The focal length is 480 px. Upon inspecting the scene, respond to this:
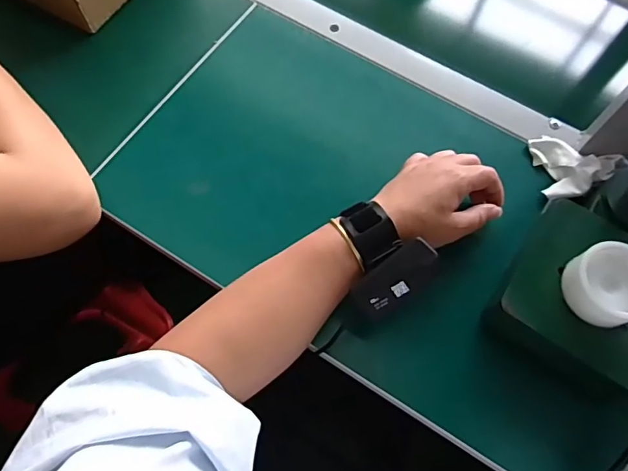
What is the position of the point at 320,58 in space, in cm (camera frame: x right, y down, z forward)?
(0.8, -19.7, 54.0)

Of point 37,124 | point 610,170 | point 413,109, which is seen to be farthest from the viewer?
point 413,109

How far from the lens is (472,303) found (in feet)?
1.455

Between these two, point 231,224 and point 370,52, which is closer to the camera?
point 231,224

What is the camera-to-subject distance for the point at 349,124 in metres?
0.520

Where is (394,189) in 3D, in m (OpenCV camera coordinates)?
(0.069, -0.040, 0.415)

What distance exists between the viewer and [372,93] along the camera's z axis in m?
0.527

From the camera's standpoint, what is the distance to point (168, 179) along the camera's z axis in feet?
1.553

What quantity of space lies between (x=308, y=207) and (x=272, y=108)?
126 millimetres

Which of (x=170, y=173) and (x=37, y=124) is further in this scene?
(x=170, y=173)

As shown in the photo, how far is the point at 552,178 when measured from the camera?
1.604 feet

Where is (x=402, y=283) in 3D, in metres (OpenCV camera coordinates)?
(0.067, 0.036, 0.362)

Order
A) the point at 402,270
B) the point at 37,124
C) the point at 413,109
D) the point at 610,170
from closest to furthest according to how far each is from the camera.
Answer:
the point at 402,270 → the point at 37,124 → the point at 610,170 → the point at 413,109

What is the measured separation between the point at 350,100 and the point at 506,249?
226mm

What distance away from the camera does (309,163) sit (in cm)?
49.7

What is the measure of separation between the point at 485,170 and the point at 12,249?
391mm

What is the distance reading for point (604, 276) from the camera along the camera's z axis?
38.3cm

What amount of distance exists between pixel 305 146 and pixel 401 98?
0.118m

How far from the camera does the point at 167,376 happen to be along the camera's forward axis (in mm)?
313

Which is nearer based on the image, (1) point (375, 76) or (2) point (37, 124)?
(2) point (37, 124)

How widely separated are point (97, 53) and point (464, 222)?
435 millimetres

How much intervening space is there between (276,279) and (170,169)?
7.31 inches

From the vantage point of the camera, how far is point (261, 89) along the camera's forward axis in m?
0.531
